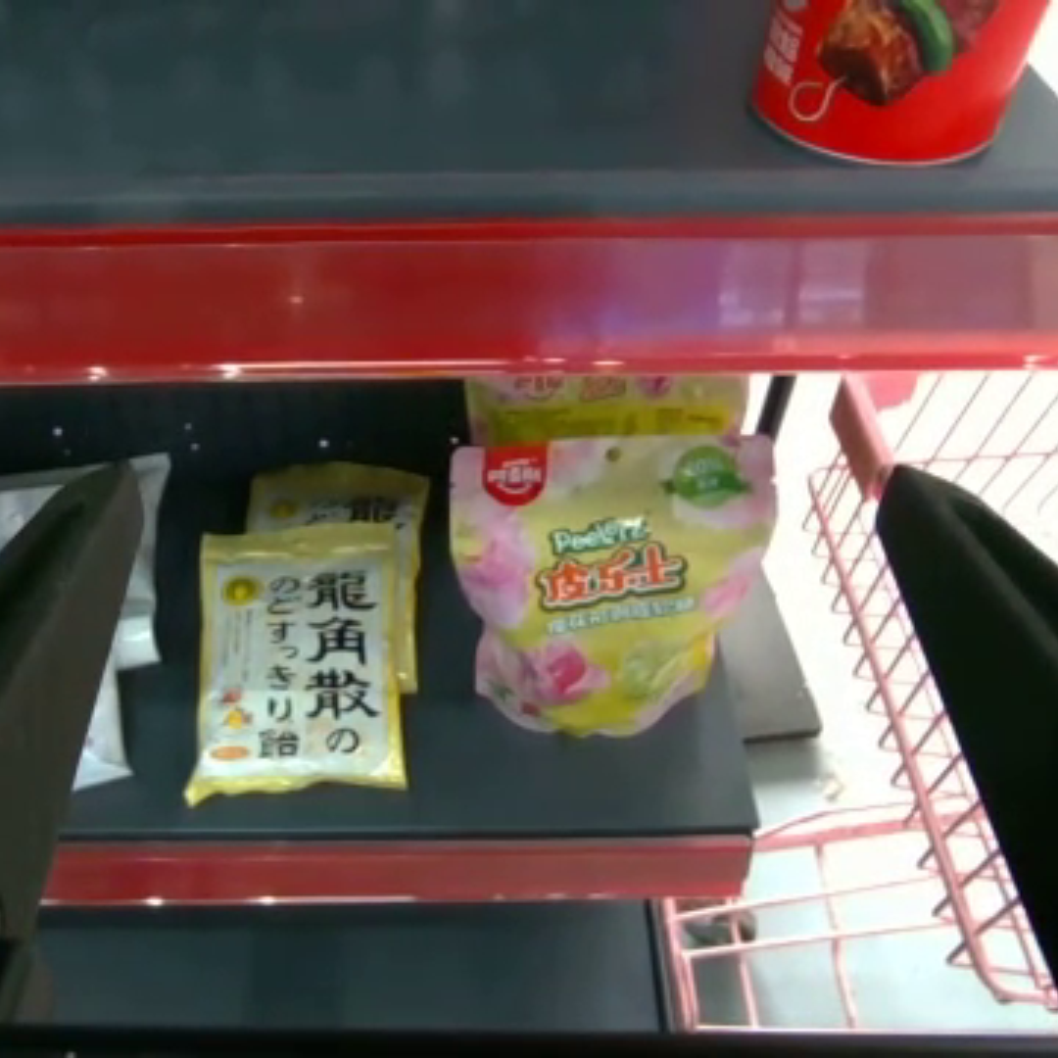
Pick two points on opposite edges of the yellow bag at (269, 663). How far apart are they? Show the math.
Physical size ≈ 12.6 cm
Edge pixels: (201, 666), (392, 659)
Size in the image = √((392 - 201)² + (666 - 659)²) = 191 px
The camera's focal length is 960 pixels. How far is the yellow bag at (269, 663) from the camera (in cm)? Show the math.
Distance = focal length · physical size / size in the image = 960 · 12.6 / 191 = 63.3 cm
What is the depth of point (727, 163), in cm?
25.6
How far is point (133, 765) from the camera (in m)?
0.610
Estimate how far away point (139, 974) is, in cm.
90.2
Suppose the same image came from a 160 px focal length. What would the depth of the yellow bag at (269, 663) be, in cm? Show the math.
Distance = focal length · physical size / size in the image = 160 · 12.6 / 191 = 10.6 cm
